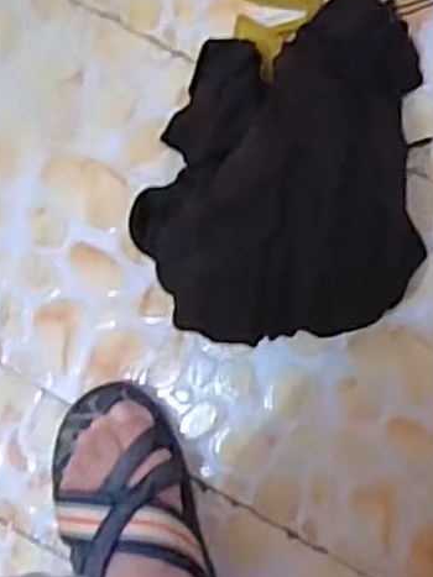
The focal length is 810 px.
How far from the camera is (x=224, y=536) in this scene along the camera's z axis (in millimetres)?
670

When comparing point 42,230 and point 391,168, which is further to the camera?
point 42,230

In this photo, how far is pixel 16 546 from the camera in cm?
70.6

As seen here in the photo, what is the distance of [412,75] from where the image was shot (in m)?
0.642

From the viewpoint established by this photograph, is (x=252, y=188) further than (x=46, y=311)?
No

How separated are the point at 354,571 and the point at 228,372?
0.598 feet

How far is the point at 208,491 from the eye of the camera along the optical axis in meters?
0.680

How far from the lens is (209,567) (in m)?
0.663

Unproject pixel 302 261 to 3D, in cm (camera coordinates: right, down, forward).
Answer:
(6.1, -2.0, 57.8)

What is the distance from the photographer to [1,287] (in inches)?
28.41

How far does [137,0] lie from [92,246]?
216 mm

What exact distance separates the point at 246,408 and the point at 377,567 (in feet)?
0.521

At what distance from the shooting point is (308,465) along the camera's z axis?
66.5 cm

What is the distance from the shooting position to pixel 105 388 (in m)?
0.689

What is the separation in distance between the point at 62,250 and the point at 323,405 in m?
0.253

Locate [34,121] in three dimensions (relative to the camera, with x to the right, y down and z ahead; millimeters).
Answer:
(-152, -143, 707)

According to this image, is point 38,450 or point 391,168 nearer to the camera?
point 391,168

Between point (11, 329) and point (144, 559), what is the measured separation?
0.221 metres

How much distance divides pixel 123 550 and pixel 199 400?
12.6cm

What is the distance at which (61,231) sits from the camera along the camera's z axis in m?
0.708

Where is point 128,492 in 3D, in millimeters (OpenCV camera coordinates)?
(-62, 147, 634)
